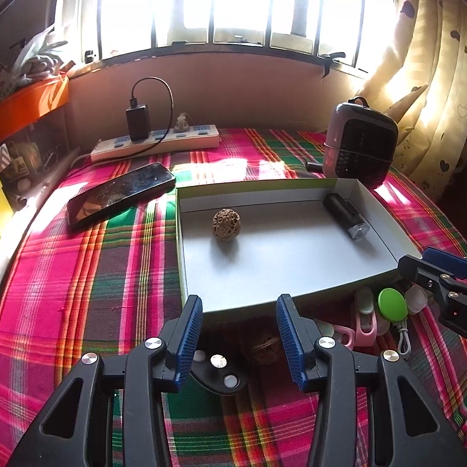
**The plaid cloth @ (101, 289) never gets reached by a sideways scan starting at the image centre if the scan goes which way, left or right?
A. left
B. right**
B

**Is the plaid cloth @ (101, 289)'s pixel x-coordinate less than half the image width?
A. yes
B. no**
A

